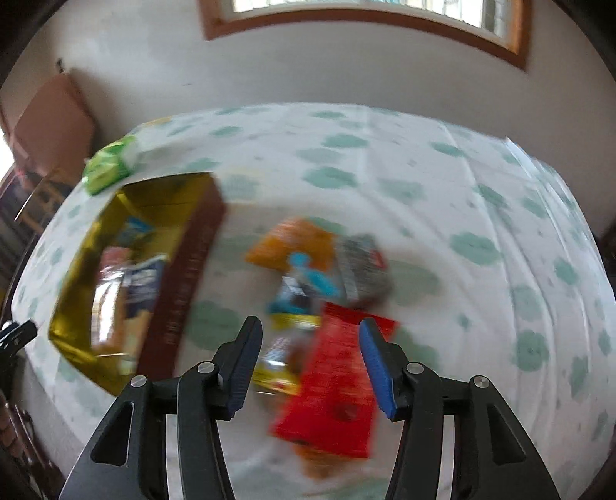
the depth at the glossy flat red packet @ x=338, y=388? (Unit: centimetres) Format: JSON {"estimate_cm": 13.1}
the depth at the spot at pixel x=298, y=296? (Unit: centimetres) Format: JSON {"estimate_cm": 17.7}
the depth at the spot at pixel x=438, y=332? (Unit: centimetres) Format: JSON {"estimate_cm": 17.3}
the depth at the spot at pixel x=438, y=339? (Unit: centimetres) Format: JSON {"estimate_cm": 17.0}
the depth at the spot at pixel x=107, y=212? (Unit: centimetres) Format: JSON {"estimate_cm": 23.0}
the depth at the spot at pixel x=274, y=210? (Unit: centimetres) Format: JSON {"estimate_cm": 25.9}
